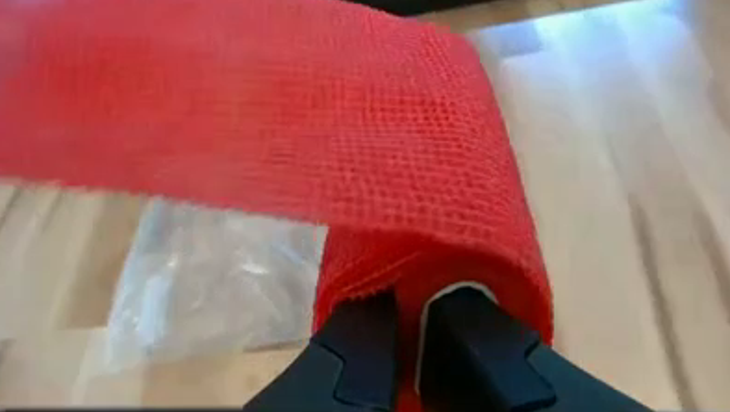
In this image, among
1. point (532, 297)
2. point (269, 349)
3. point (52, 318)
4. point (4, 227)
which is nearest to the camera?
point (532, 297)

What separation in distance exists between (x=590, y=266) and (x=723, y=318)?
64 millimetres

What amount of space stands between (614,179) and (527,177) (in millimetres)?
49

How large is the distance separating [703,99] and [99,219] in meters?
0.42

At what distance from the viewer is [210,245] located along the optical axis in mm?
393

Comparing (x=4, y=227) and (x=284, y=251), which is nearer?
(x=284, y=251)

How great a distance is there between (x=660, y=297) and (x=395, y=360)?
0.903ft

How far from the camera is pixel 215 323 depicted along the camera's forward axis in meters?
0.35

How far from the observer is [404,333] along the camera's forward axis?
3.58 inches

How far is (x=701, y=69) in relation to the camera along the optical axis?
399mm

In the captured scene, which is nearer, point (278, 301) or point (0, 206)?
point (278, 301)

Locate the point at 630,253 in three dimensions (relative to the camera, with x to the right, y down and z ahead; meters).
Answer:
(0.140, 0.025, 0.325)

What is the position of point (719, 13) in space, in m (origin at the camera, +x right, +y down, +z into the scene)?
(0.249, -0.135, 0.428)

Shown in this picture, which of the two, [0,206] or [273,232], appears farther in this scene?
[0,206]

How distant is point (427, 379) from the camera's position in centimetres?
9.1

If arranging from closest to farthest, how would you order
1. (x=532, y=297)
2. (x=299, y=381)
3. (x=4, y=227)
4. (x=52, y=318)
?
(x=299, y=381) < (x=532, y=297) < (x=52, y=318) < (x=4, y=227)

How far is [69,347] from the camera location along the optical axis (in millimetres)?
362

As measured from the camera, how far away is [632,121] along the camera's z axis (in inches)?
15.09

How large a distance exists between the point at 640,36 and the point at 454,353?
0.42 m

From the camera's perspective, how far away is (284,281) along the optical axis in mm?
362

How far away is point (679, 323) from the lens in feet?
0.97

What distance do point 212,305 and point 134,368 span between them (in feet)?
0.18

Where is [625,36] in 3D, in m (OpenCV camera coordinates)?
(0.186, -0.122, 0.436)
